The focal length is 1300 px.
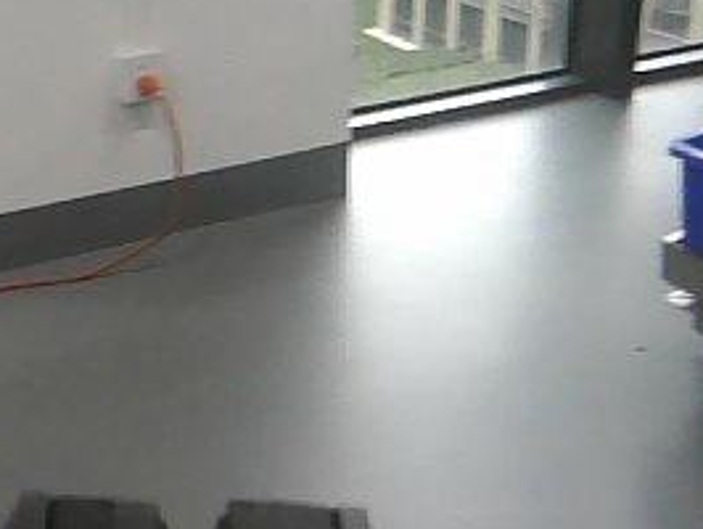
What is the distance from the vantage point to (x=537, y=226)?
2.51m

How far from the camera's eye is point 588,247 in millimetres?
2421

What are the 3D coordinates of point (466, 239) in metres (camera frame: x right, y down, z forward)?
(0.208, -0.045, 2.463)

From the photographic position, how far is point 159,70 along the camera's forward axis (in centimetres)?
248.4

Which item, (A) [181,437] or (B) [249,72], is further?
(B) [249,72]

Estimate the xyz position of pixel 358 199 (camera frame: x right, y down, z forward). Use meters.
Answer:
(0.013, -0.129, 2.648)

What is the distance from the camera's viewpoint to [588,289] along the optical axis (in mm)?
2274

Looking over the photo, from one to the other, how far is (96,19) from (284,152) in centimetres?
48.9

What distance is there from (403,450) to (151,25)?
1.04 metres

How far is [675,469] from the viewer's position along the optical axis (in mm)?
1784

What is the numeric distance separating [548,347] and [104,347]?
695 millimetres

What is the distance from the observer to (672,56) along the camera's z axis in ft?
10.65

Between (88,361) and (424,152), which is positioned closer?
(88,361)

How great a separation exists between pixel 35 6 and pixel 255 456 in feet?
3.28

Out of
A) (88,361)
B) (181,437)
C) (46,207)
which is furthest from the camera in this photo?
(46,207)

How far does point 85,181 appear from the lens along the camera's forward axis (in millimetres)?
2472

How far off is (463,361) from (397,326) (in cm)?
14.8

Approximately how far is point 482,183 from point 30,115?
3.015ft

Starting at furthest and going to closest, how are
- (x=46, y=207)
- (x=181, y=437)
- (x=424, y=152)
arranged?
(x=424, y=152) → (x=46, y=207) → (x=181, y=437)

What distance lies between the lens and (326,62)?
269.9 centimetres

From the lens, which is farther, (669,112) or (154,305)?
(669,112)

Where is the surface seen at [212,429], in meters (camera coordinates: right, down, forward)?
(-0.197, 0.238, 1.867)

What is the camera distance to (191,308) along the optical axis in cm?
221.2
